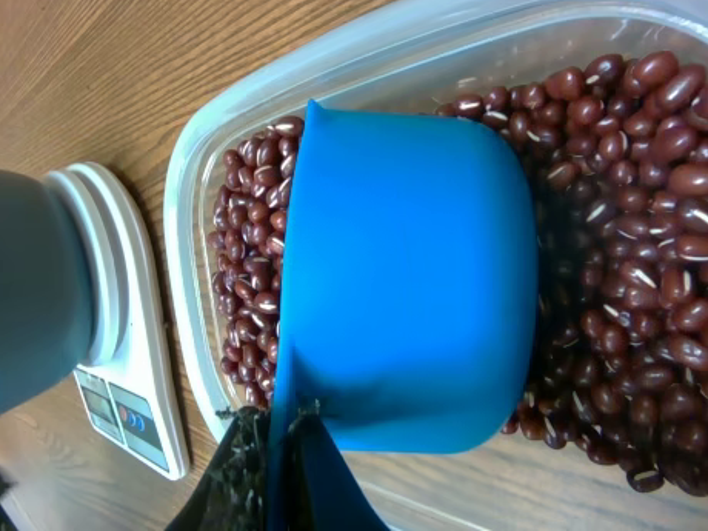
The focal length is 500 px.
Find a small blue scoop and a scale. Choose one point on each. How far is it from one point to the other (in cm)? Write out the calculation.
Small blue scoop: at (410, 276), depth ≈ 9.2 cm
Scale: at (122, 376), depth ≈ 34.5 cm
Offset across the image ≈ 16.1 cm
Depth offset = 34.5 − 9.2 = 25.3 cm
Straight-line distance = √(offset across the image² + depth offset²) = √(16.1² + 25.3²) = 30.0 cm
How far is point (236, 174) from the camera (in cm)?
14.2
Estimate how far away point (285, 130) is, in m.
0.13
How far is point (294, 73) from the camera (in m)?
0.11
